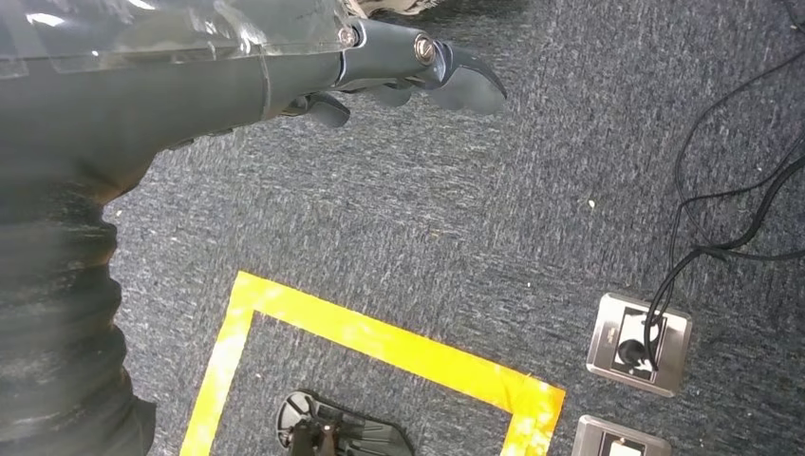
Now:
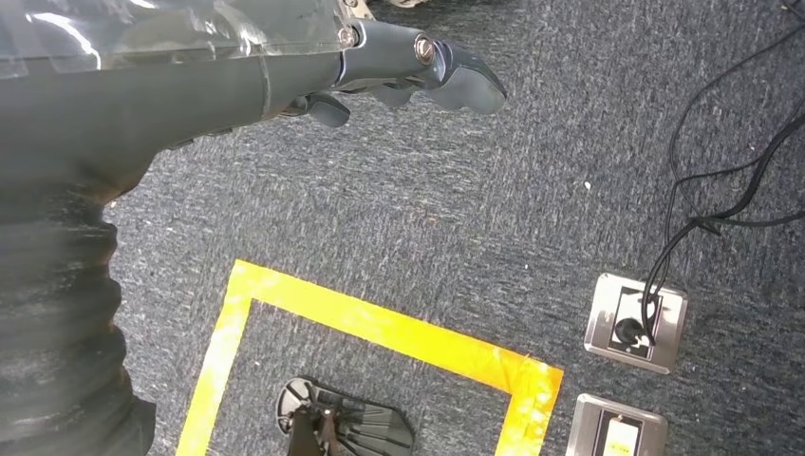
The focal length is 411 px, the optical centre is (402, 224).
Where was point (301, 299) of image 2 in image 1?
[303, 312]
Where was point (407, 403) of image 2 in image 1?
[407, 419]
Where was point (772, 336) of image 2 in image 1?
[778, 362]
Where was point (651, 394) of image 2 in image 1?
[654, 417]
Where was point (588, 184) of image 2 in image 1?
[592, 203]
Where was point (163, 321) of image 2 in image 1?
[166, 331]
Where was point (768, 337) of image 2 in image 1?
[774, 363]
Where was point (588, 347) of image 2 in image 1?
[590, 367]
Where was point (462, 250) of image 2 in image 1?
[465, 266]
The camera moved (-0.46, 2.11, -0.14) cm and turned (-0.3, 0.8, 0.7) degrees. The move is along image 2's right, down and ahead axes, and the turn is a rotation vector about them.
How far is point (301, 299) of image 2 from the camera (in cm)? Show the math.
In image 1: (303, 312)
Lens distortion: small
With the camera's turn undone = (303, 312) rotated by (0.3, -0.8, -0.7) degrees = (298, 311)
Parallax in y = 311 - 299 = 12 px
Pixels from centre = 311 - 224 = 87 px
Depth = (focal length * move down - pixels from centre * move ahead) / parallax = (411 * 2.11 - 87 * (-0.14)) / 12 = (867.21 - (-12.18)) / 12 = 879.39 / 12 = 73.3 cm
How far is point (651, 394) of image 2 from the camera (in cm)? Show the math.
In image 1: (654, 417)
Lens distortion: small
With the camera's turn undone = (654, 417) rotated by (0.3, -0.8, -0.7) degrees = (648, 410)
Parallax in y = 410 - 394 = 16 px
Pixels from centre = 410 - 224 = 186 px
Depth = (focal length * move down - pixels from centre * move ahead) / parallax = (411 * 2.11 - 186 * (-0.14)) / 16 = (867.21 - (-26.04)) / 16 = 893.25 / 16 = 55.8 cm
